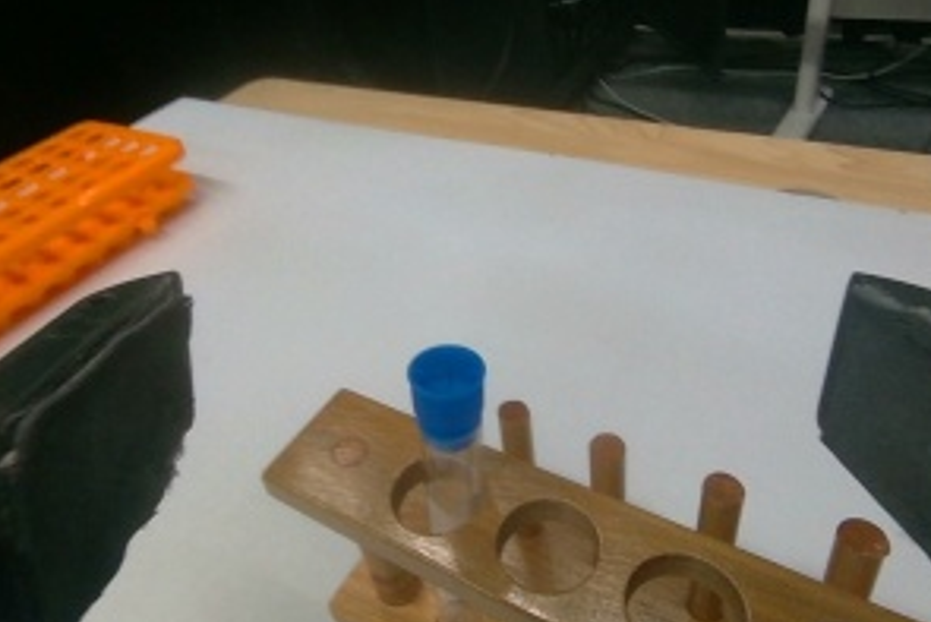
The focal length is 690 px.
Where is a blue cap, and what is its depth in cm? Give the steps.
Location: (446, 367)
Edge pixels: (446, 345), (446, 446)
Span in the image = 446 - 345 = 101 px
True span ≈ 2.1 cm
Distance = focal length * true span / span in the image = 690 * 2.1 / 101 = 14.3 cm
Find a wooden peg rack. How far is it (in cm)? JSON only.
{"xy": [623, 592], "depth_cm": 13.8}
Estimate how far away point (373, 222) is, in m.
0.43
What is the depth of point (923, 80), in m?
1.64
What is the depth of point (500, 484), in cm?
16.4
